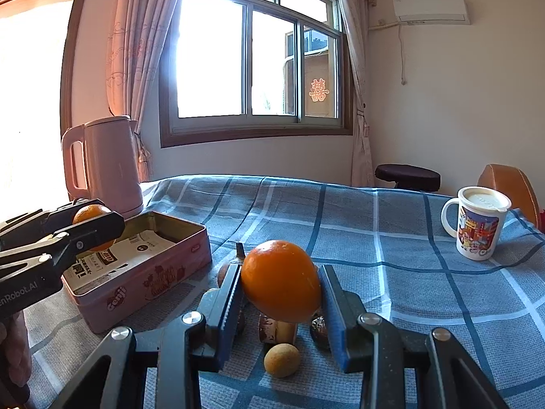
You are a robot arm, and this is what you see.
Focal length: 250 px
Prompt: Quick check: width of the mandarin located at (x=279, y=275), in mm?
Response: 34 millimetres

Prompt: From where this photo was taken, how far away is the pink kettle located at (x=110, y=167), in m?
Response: 0.438 metres

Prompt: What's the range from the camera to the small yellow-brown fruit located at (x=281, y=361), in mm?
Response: 155 millimetres

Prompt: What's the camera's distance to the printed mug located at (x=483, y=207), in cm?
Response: 26.3 centimetres

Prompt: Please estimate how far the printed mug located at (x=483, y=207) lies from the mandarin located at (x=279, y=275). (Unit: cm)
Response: 33.8 centimetres

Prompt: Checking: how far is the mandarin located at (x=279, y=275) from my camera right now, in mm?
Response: 100 millimetres

